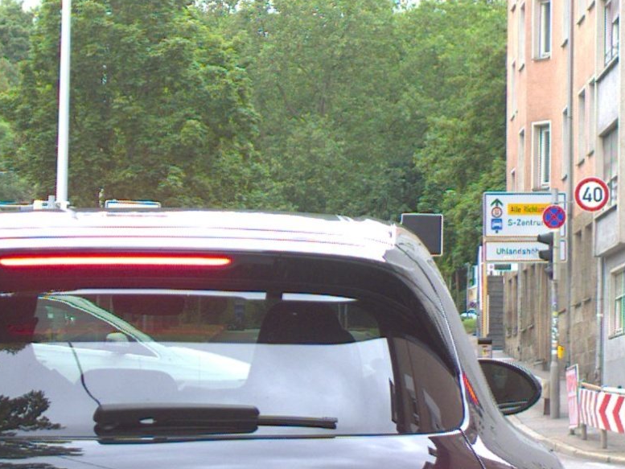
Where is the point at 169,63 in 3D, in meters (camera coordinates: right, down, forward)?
(-3.18, -3.75, 61.29)

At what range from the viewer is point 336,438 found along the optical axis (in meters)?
5.05

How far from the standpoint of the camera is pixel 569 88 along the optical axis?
212 feet

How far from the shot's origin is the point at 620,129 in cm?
5412

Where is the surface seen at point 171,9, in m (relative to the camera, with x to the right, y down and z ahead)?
(-3.27, -5.21, 64.24)

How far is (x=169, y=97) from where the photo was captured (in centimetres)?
6177

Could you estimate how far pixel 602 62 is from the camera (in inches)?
2367

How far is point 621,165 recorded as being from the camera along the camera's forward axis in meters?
54.0

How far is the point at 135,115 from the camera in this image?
62343 millimetres

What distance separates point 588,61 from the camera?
6260cm

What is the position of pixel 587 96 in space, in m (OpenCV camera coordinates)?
(6.23, -3.10, 62.67)

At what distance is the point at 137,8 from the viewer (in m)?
63.7
